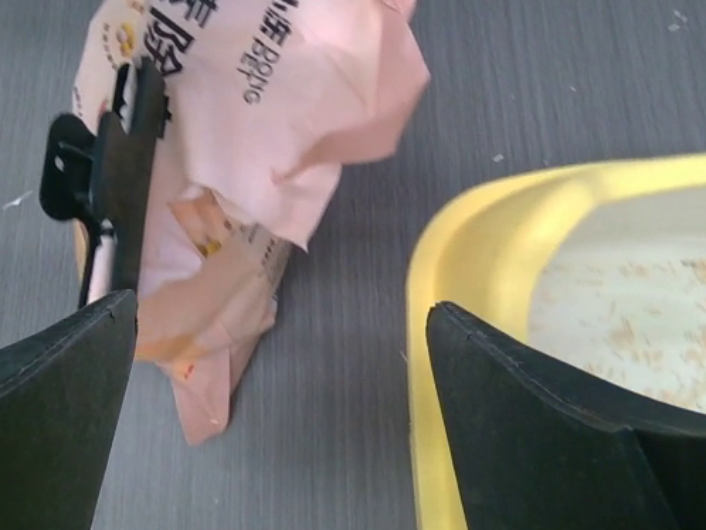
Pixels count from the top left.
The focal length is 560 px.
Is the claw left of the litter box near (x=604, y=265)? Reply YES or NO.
YES
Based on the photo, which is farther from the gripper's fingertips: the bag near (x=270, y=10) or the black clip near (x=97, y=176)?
bag
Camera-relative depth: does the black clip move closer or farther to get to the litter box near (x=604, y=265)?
farther
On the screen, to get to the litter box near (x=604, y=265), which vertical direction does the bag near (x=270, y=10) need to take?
down
